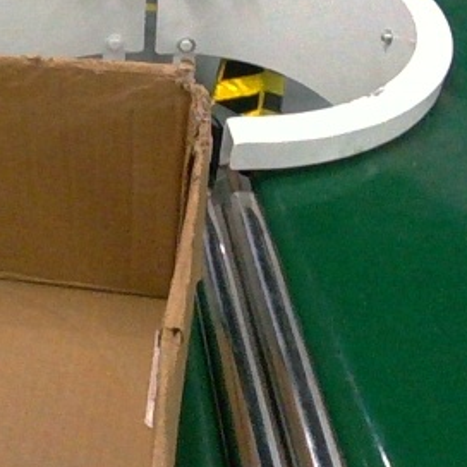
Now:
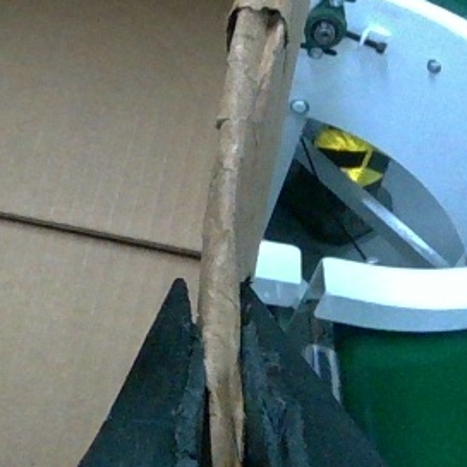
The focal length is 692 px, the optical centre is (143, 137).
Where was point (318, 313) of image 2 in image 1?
[233, 166]
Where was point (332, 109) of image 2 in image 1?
[214, 39]
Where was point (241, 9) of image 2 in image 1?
moved
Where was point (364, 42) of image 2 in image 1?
out of view
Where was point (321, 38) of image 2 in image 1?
out of view
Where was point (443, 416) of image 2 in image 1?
[353, 218]
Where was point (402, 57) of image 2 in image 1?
out of view
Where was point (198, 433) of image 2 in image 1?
on the gripper
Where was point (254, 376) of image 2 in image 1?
on the gripper
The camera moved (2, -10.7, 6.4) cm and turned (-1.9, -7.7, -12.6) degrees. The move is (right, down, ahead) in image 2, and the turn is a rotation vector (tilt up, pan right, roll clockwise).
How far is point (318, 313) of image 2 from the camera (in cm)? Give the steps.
Same point in image 1: (233, 166)
Lens distortion: small
With the camera's turn undone = (233, 166) rotated by (1.9, 7.7, 12.6) degrees = (323, 173)
Disparity in y = 173 - 313 = -140 px
Pixels from centre = 173 - 137 = 36 px
Depth = (focal length * move down - pixels from centre * move ahead) / disparity = (692 * (-10.7) - 36 * 6.4) / (-140) = (-7404.4 - 230.4) / (-140) = -7634.8 / (-140) = 54.5 cm
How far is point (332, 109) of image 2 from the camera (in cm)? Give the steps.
Same point in image 1: (214, 39)
Lens distortion: small
With the camera's turn undone = (214, 39) rotated by (1.9, 7.7, 12.6) degrees = (333, 42)
Disparity in y = 42 - 109 = -67 px
Pixels from centre = 42 - 137 = -95 px
Depth = (focal length * move down - pixels from centre * move ahead) / disparity = (692 * (-10.7) - (-95) * 6.4) / (-67) = (-7404.4 - (-608)) / (-67) = -6796.4 / (-67) = 101.4 cm
